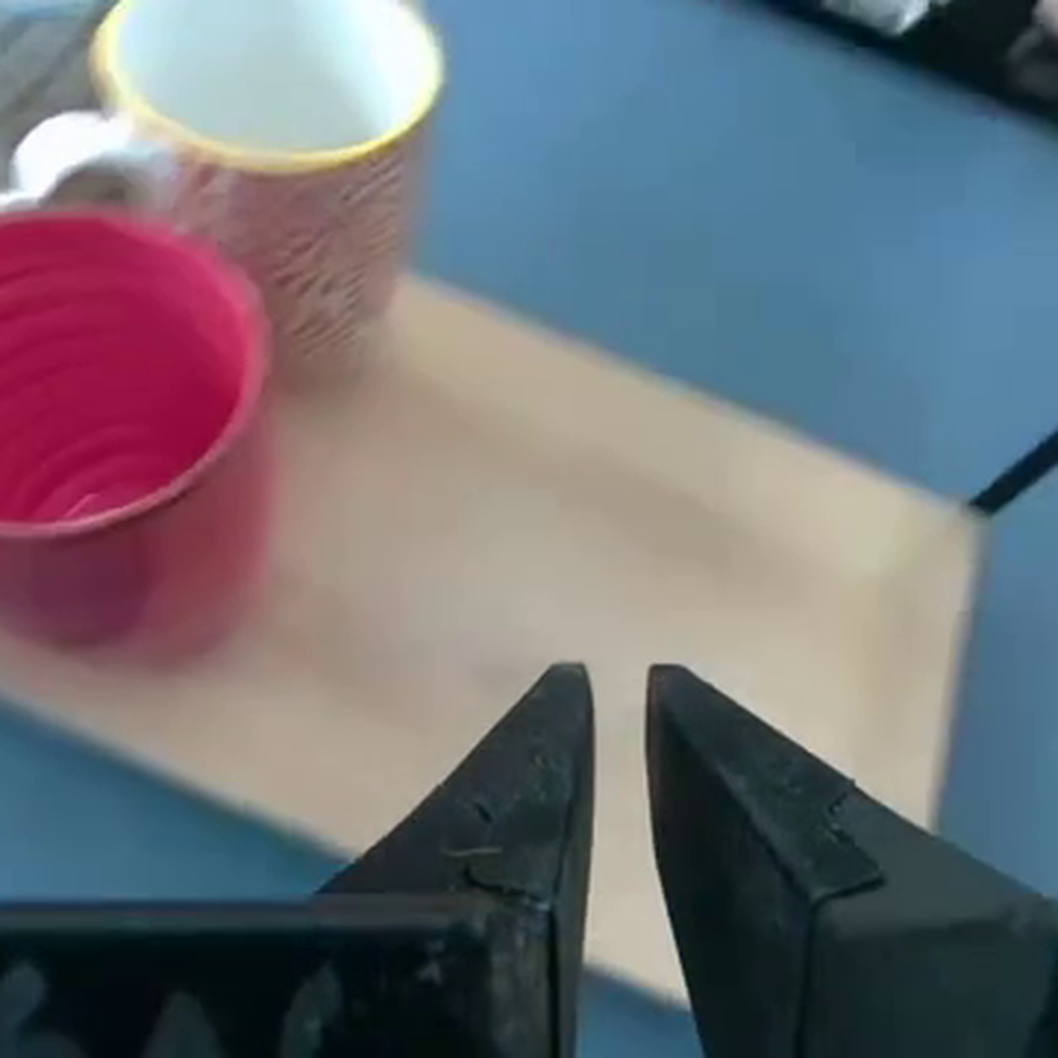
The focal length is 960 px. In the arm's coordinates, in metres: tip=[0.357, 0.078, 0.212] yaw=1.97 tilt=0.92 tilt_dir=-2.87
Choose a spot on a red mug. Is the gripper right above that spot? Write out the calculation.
Red mug: at (42, 412)
Going straight down, the gripper lands at: (454, 969)
Error right in the image ≈ -0.118 m
Error up in the image ≈ 0.109 m
Image right, in the arm's axes = (cos(yaw), sin(yaw)) = (cos(1.97), sin(1.97)) = (-0.389, 0.921)
Image up, in the arm's axes = (-sin(yaw), cos(yaw)) = (-0.921, -0.389)
Move = error right × image right + error up × image up = -0.118 × (-0.389, 0.921) + 0.109 × (-0.921, -0.389) = (-0.054, -0.151) m
Target = tip + move = (0.357, 0.078) + (-0.054, -0.151) = (0.303, -0.073) m
Length of the move = √((-0.054)² + (-0.151)²) = 0.160 m
Lined up (within 0.02 m)? 0.160 ≥ 0.02, so no
